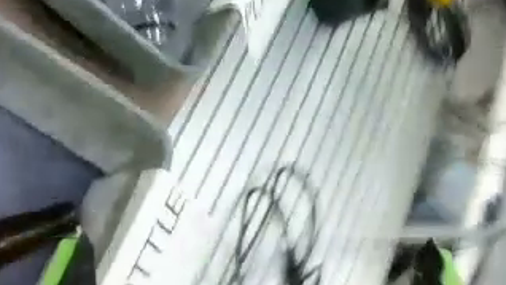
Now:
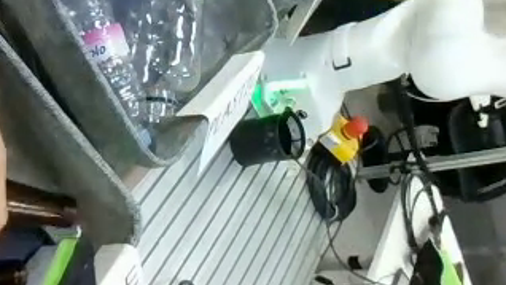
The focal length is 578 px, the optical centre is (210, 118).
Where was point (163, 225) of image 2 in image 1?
[250, 114]
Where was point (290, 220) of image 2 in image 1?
[398, 74]
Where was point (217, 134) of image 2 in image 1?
[260, 17]
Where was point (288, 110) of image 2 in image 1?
out of view
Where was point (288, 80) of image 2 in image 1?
out of view
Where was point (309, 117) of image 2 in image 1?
out of view
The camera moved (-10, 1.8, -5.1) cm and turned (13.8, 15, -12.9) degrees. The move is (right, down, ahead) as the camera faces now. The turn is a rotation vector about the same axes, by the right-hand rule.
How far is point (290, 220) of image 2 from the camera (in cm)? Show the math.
In image 1: (398, 74)
Lens distortion: too large to triangulate
Depth ≈ 106.2 cm
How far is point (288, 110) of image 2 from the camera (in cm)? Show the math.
In image 1: out of view, so can't triangulate
Depth ≈ 96.0 cm
